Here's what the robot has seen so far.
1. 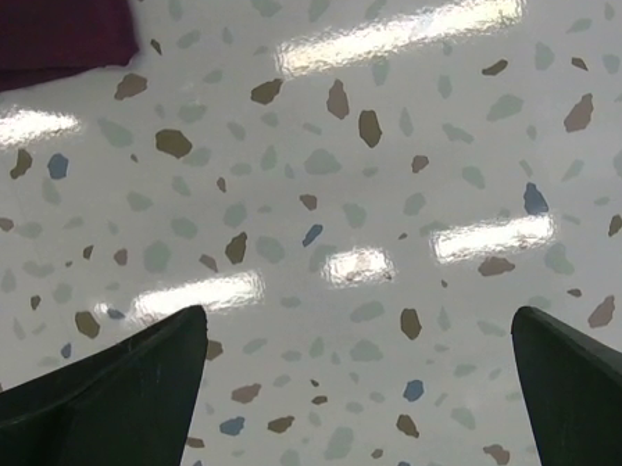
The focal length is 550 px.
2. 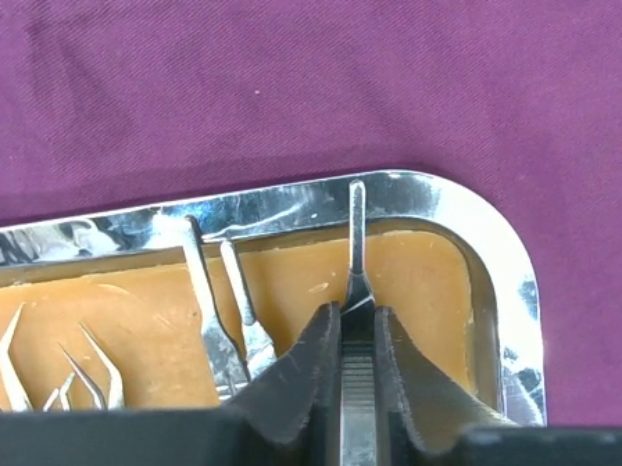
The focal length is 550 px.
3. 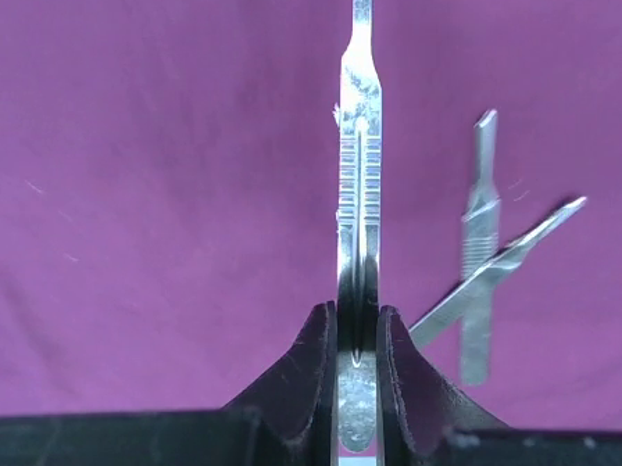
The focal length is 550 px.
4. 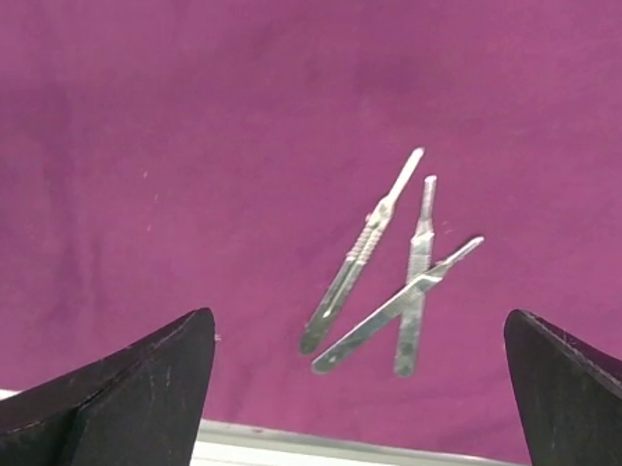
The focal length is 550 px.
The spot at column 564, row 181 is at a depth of 24.3 centimeters.
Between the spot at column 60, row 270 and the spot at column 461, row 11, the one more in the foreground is the spot at column 461, row 11.
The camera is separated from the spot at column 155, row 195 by 27.1 centimeters.
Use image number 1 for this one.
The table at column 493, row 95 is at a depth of 29.5 centimeters.
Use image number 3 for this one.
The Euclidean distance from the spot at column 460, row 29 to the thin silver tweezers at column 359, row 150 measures 3.9 centimeters.
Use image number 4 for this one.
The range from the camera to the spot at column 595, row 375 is 8.9 centimeters.
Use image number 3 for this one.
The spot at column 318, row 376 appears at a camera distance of 9.3 centimeters.
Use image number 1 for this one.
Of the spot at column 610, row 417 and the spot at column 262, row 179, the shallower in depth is the spot at column 610, row 417.
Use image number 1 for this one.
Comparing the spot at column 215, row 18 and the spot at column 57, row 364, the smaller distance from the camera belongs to the spot at column 215, row 18.
